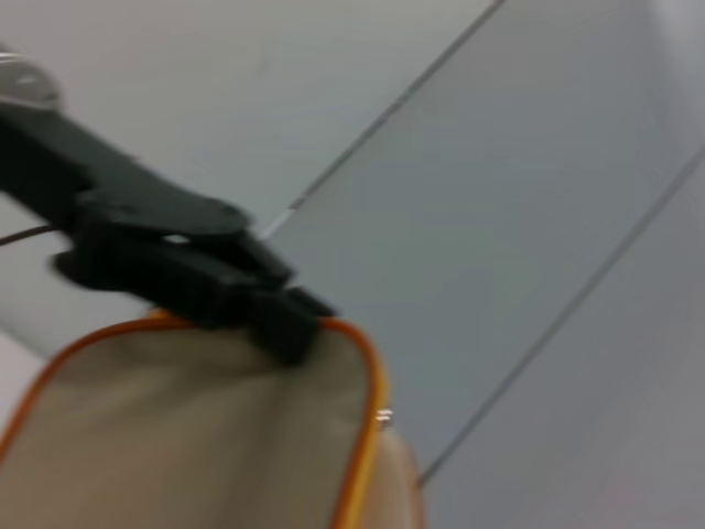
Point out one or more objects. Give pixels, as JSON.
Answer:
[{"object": "bag", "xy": [199, 431]}]

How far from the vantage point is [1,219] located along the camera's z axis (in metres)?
0.702

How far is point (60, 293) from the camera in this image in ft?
2.513
